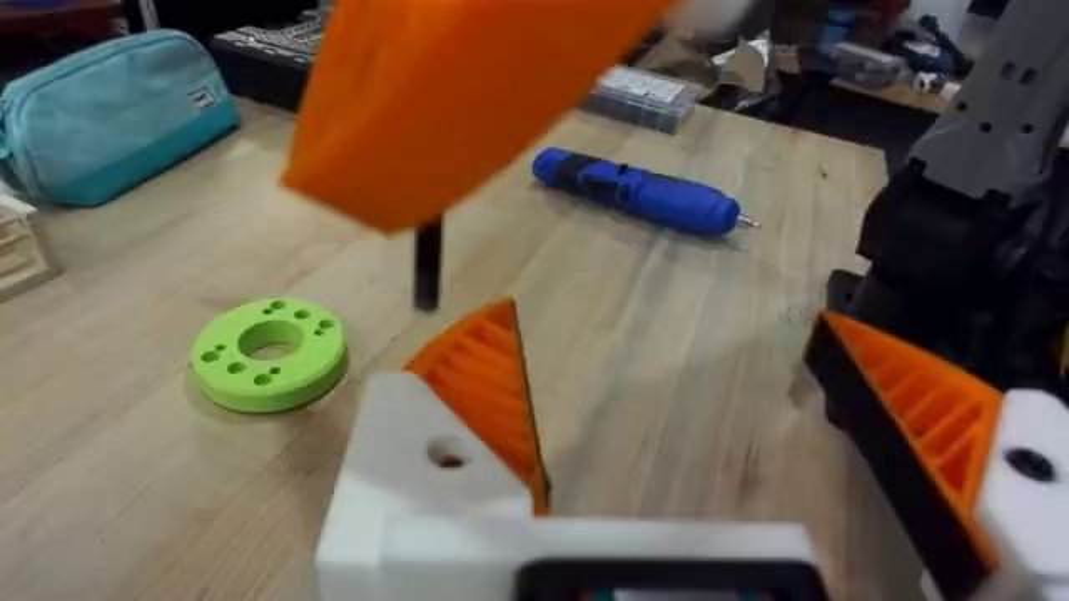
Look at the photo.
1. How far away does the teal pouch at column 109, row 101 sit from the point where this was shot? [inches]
~20.0 in
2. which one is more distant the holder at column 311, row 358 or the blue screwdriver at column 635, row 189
The blue screwdriver
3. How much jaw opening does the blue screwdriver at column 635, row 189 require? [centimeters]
~4.3 cm
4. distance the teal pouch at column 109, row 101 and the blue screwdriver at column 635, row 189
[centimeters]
~45.9 cm
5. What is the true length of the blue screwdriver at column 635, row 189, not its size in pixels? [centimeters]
~22.8 cm
